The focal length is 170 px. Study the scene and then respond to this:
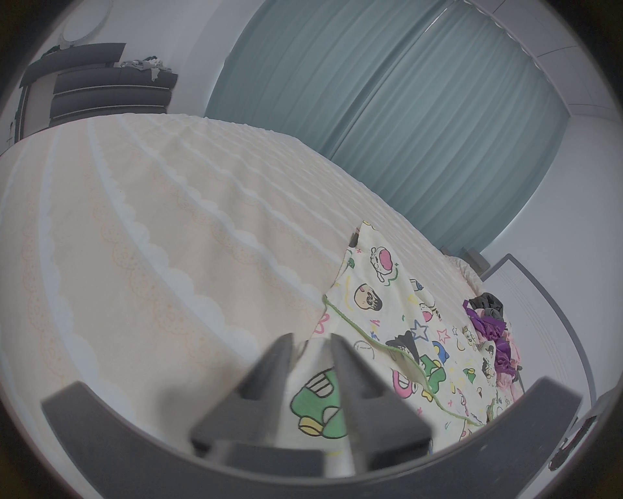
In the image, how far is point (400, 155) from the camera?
1.130 metres

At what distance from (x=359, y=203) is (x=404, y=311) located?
420mm

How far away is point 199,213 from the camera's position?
0.142 m

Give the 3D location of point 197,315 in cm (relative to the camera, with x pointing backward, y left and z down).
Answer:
(-8.7, 6.9, 4.1)

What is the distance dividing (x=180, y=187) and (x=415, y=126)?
1541 mm

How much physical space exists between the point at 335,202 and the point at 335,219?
0.304 feet

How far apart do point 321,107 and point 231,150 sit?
1.280 metres

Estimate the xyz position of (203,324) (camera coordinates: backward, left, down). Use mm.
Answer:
(-86, 64, 45)

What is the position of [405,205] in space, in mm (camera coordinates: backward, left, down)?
(-1290, -810, -374)

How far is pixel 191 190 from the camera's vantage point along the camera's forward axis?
0.157 m

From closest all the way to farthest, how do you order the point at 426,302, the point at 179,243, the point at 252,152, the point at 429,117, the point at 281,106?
the point at 179,243 < the point at 426,302 < the point at 252,152 < the point at 429,117 < the point at 281,106

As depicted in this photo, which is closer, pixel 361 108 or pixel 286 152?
pixel 286 152

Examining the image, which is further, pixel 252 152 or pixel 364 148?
pixel 364 148

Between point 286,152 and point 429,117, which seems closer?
point 286,152

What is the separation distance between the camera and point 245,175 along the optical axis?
0.247 meters

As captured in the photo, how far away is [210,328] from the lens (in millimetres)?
86

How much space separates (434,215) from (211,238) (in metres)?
1.635

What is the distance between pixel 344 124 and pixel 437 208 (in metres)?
1.039

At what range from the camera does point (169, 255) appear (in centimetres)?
10.0

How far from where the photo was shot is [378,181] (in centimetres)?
127.8

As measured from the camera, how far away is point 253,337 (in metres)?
0.096

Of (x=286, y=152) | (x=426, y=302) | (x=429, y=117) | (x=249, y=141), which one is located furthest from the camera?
(x=429, y=117)

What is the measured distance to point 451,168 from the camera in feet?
3.375
